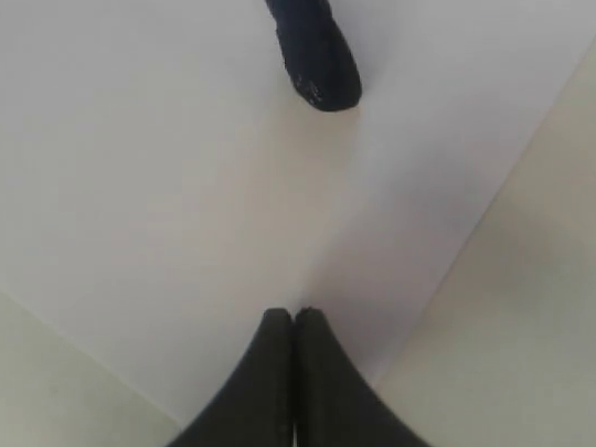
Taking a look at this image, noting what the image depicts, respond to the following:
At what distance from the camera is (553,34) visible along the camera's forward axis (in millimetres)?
146

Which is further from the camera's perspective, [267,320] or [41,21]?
[41,21]

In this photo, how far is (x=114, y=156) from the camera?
5.62 inches

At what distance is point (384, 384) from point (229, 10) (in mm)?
108

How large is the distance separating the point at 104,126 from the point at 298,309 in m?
0.071

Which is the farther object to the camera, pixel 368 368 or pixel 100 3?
pixel 100 3

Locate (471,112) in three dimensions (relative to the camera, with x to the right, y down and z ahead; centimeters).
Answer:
(4.5, -2.9, 14.2)

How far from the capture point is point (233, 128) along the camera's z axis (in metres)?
0.144

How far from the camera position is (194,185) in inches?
5.53

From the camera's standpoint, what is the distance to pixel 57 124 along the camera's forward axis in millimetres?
145

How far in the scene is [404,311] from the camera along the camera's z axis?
5.19 inches

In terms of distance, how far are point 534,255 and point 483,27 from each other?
0.063m

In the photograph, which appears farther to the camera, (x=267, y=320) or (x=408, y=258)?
(x=408, y=258)

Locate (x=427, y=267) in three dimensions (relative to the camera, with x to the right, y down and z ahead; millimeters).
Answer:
(32, 11, 134)

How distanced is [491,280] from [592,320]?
2.4 cm

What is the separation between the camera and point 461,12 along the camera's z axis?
149 mm

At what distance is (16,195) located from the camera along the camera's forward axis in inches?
5.55

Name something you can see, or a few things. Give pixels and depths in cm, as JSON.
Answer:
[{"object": "paper", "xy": [156, 162], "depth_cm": 14.2}]
